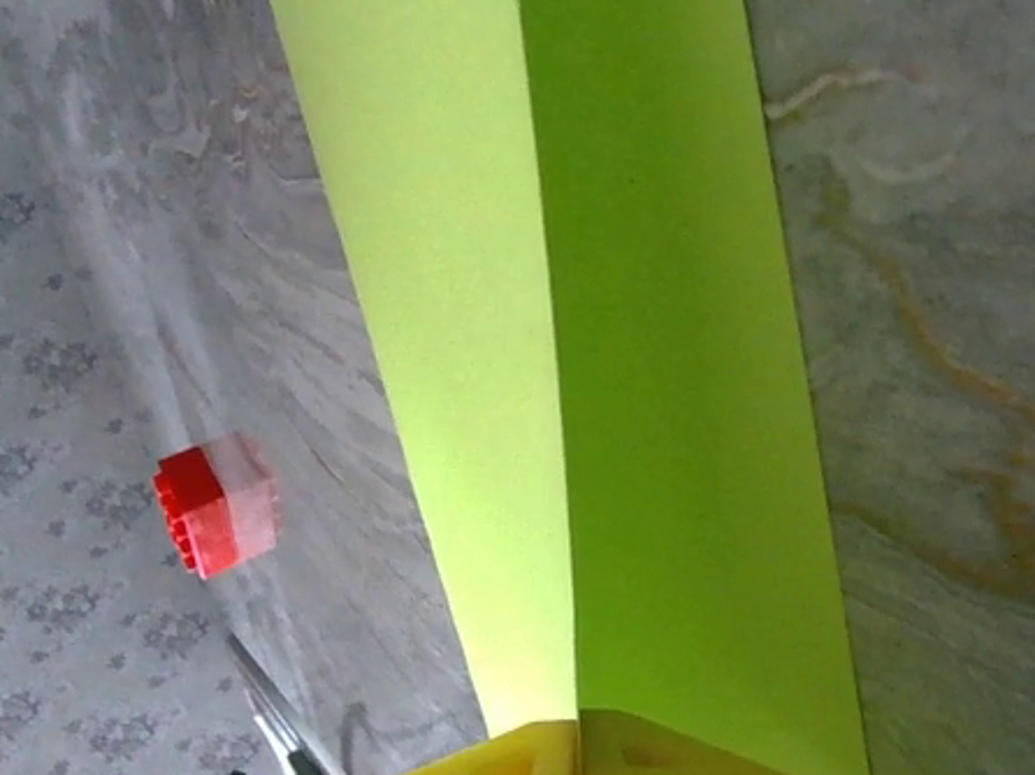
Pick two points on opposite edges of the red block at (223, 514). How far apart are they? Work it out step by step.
Physical span: about 6.2 cm
Endpoints: (195, 447), (244, 562)
Span in pixels = sqrt((244 - 195)^2 + (562 - 447)^2) = 125 px
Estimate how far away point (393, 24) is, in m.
0.107
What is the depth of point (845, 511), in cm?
7.7
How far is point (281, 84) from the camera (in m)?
0.151
